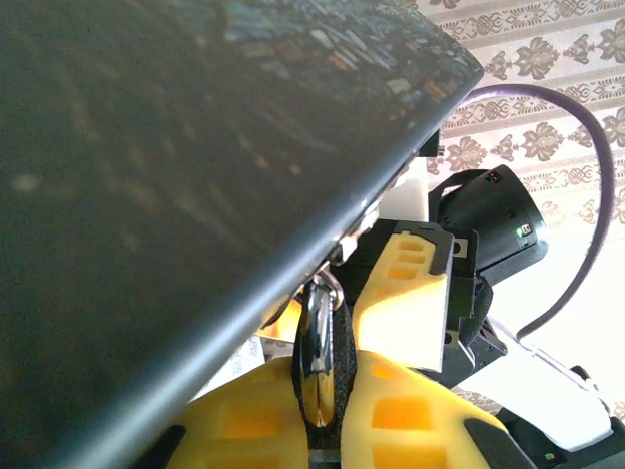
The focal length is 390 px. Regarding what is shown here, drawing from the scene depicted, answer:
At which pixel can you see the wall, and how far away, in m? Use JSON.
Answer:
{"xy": [553, 53], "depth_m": 0.653}

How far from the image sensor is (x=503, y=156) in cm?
69.5

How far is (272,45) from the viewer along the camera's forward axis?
0.249 feet

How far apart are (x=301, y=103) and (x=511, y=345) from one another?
31.6cm

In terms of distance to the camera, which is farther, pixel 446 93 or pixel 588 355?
pixel 588 355

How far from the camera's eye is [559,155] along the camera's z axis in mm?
687

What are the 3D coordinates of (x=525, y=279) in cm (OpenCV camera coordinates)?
(40.7, 8.5, 73.9)

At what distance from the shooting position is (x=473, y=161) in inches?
27.56

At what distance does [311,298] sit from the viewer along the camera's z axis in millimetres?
78

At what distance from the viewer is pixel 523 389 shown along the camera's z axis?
33.5 cm

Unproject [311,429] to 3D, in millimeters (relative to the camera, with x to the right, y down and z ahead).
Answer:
(0, 36, 71)

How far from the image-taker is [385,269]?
0.463 feet

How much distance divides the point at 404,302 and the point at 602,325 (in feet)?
2.732

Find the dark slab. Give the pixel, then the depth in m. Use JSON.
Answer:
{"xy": [173, 173], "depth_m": 0.054}

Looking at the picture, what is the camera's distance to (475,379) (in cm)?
31.8

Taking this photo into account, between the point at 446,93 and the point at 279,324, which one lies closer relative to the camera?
the point at 446,93

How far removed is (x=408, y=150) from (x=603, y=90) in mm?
790

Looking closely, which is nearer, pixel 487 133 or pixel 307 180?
pixel 307 180

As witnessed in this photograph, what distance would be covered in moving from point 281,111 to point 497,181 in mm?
216
